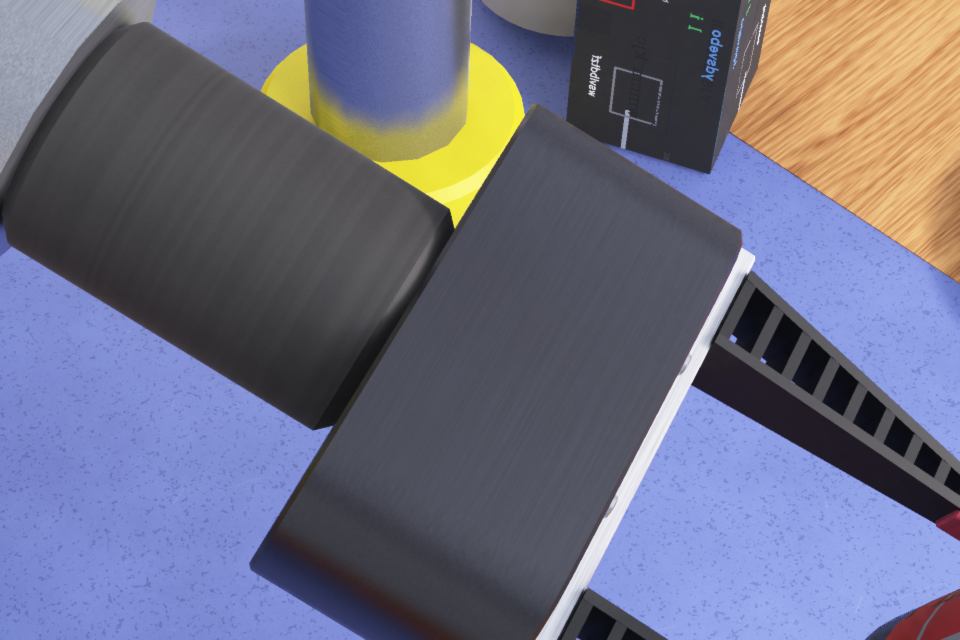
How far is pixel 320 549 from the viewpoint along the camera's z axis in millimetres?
331

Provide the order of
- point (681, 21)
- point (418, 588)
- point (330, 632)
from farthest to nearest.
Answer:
point (681, 21) → point (330, 632) → point (418, 588)

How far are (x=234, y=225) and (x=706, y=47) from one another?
42.0cm

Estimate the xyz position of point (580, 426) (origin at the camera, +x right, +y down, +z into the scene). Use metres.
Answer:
(0.019, 0.020, 0.343)

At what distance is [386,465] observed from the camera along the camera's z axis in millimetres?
330

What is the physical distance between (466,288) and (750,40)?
45.0 centimetres

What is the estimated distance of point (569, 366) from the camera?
1.136 feet

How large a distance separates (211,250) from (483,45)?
1.645ft

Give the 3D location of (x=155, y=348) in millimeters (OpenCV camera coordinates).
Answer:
(-126, 11, 710)

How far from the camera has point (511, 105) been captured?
753 mm

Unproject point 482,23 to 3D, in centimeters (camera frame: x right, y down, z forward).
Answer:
(0.1, -13.5, 83.7)

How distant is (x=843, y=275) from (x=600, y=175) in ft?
1.316

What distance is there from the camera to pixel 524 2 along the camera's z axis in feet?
2.701

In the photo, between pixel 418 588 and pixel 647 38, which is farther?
pixel 647 38

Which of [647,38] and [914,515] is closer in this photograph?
[914,515]

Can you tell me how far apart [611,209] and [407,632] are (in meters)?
0.092

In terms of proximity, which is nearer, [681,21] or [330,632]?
[330,632]

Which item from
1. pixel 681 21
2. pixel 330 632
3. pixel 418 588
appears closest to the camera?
pixel 418 588

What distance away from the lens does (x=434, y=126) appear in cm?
72.3

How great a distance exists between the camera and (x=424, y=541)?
32.9 centimetres

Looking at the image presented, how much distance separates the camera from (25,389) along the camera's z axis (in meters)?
0.696

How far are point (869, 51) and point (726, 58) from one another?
0.132m

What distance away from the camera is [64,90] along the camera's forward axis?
13.48 inches
